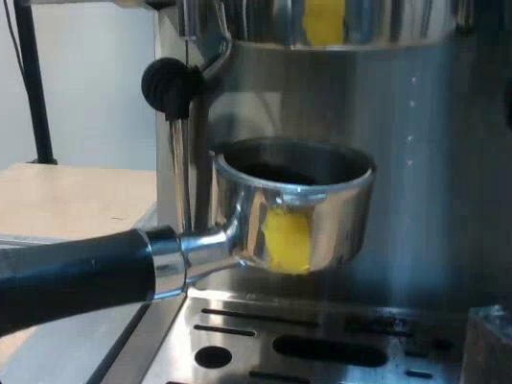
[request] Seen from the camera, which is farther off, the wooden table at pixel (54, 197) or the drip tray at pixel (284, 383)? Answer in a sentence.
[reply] Of the wooden table at pixel (54, 197) and the drip tray at pixel (284, 383), the one sitting further away is the wooden table.
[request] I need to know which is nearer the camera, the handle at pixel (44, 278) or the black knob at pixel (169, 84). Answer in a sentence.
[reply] Checking the handle at pixel (44, 278) against the black knob at pixel (169, 84), the one with less depth is the handle.
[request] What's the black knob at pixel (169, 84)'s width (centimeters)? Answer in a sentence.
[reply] A grasp on the black knob at pixel (169, 84) requires a jaw opening of about 2.8cm.
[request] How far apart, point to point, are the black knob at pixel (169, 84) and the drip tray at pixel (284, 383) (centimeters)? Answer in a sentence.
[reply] The distance from the black knob at pixel (169, 84) to the drip tray at pixel (284, 383) is 15.6cm.
